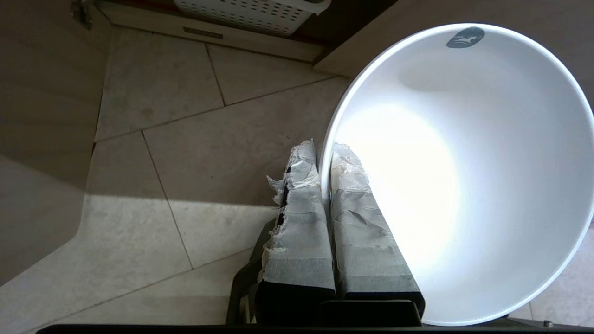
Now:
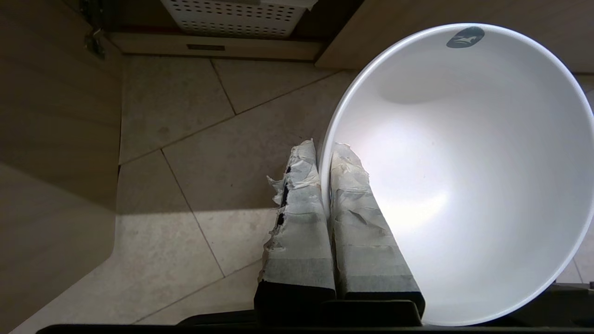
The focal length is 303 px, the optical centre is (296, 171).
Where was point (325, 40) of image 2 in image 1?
[327, 45]
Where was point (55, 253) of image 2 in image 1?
[13, 235]
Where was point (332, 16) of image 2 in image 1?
[338, 22]
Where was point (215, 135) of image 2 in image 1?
[200, 124]
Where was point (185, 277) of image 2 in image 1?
[151, 265]
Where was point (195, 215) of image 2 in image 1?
[169, 203]
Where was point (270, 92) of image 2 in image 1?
[263, 87]
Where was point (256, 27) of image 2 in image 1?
[259, 21]
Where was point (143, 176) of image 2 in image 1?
[119, 156]
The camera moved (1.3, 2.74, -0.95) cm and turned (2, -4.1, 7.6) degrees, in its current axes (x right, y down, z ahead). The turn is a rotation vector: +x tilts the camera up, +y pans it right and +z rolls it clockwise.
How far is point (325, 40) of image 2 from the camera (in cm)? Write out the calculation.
In image 1: (327, 45)
Lens distortion: small
Without the rotation = (327, 45) rotated by (-2, 4.1, -7.6) degrees = (332, 52)
Disparity in y = 52 - 40 = 12 px
Pixels from centre = 52 - 171 = -119 px
Depth = (focal length · move down - pixels from centre · move ahead) / disparity = (303 · 2.74 - (-119) · (-0.95)) / 12 = (830.22 - 113.05) / 12 = 717.17 / 12 = 59.8 cm
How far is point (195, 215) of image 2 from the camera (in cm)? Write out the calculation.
In image 1: (169, 203)
Lens distortion: small
Without the rotation = (169, 203) rotated by (-2, 4.1, -7.6) degrees = (199, 228)
Disparity in y = 228 - 215 = 13 px
Pixels from centre = 228 - 171 = 57 px
Depth = (focal length · move down - pixels from centre · move ahead) / disparity = (303 · 2.74 - 57 · (-0.95)) / 13 = (830.22 - (-54.15)) / 13 = 884.37 / 13 = 68.0 cm
